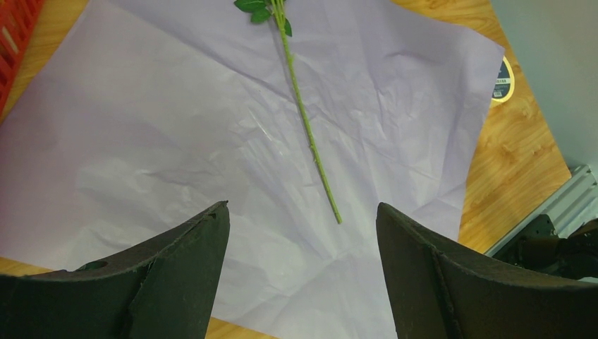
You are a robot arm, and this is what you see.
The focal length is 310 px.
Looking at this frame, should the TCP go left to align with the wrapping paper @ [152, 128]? yes
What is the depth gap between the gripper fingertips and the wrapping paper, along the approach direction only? 0.165 meters
